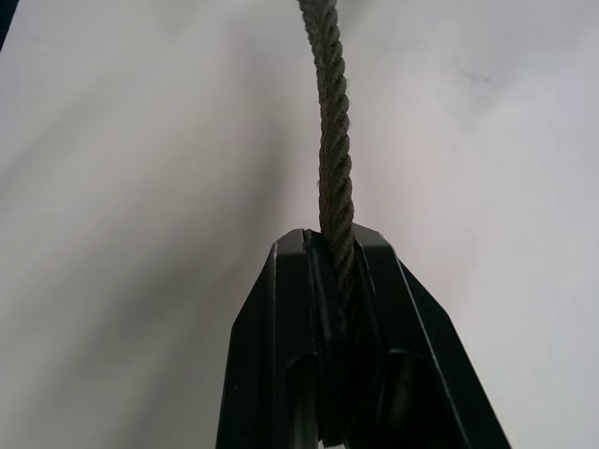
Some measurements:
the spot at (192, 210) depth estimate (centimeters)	13.2
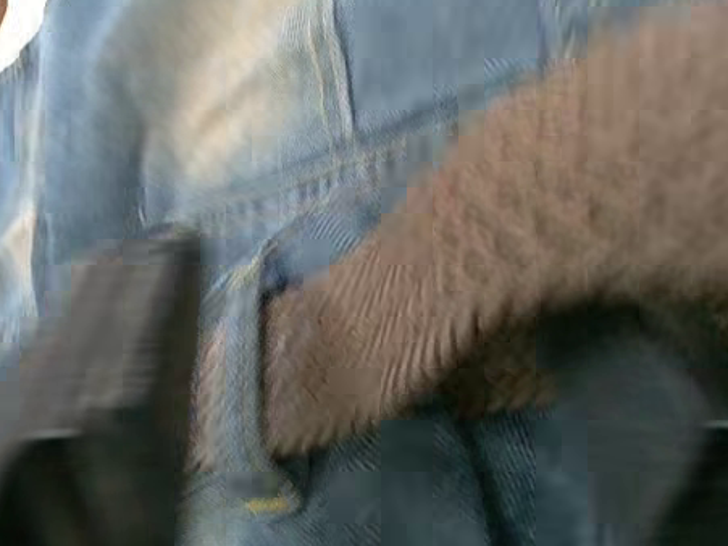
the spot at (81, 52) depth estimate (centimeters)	25.7
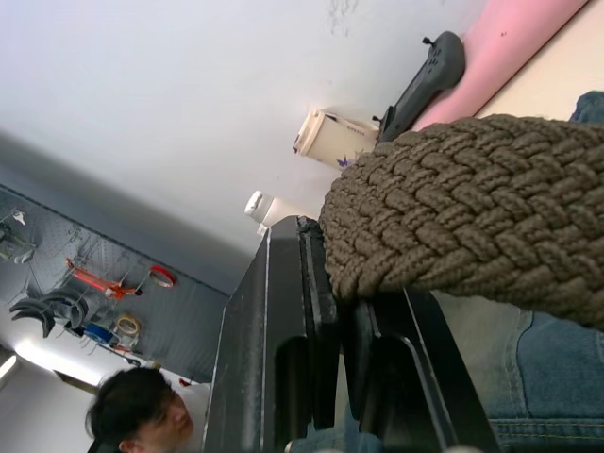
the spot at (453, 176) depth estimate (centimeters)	6.1
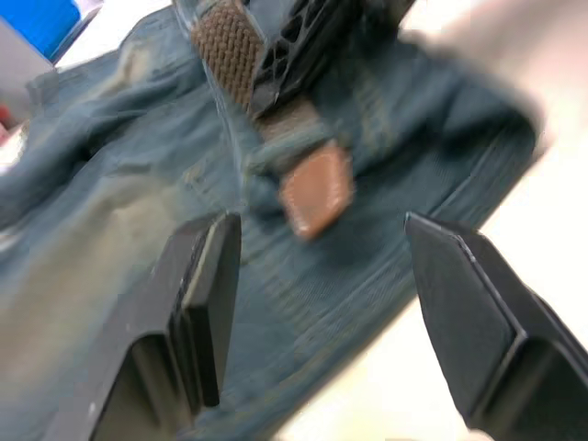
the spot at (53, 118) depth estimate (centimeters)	40.7
